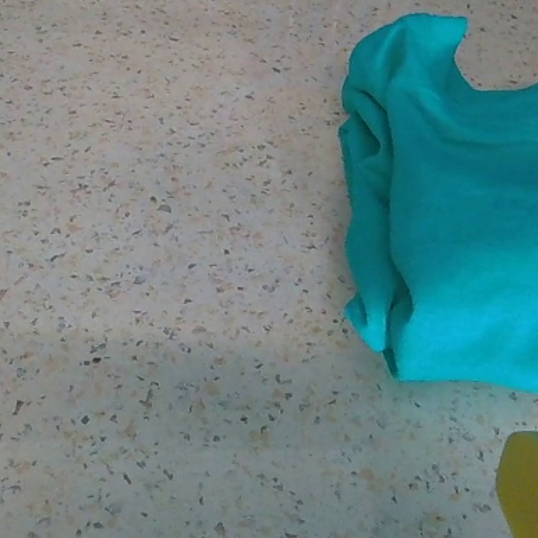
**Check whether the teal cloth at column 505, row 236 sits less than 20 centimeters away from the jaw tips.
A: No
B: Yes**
B

